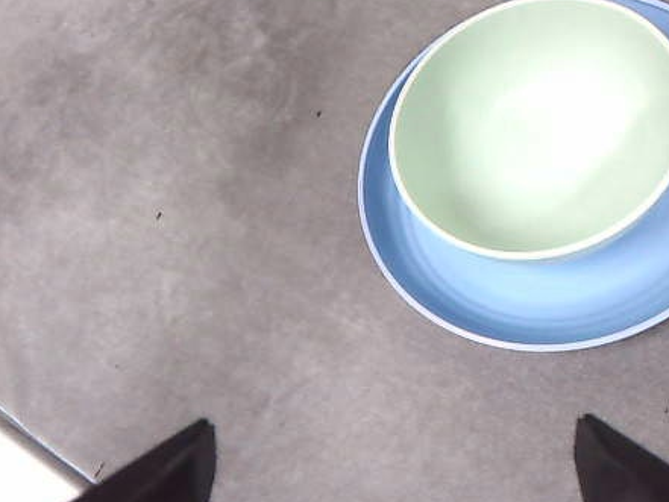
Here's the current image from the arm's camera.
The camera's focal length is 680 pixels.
I want the one farther from the camera, the spot at pixel (97,32) or the spot at pixel (424,364).
Answer: the spot at pixel (97,32)
am i right that the spot at pixel (436,172) is further from camera than the spot at pixel (62,445)
Return a boolean.
Answer: false
Is it the case that the spot at pixel (109,184) lies farther from the camera than the spot at pixel (295,267)? Return a boolean.
Answer: true
What is the direct line distance between the spot at pixel (436,172) and the spot at pixel (109,184), in millimeters?
Answer: about 237mm
In the actual world, the spot at pixel (424,364) is how far from the spot at pixel (269,105), in millimeters?
Answer: about 204mm
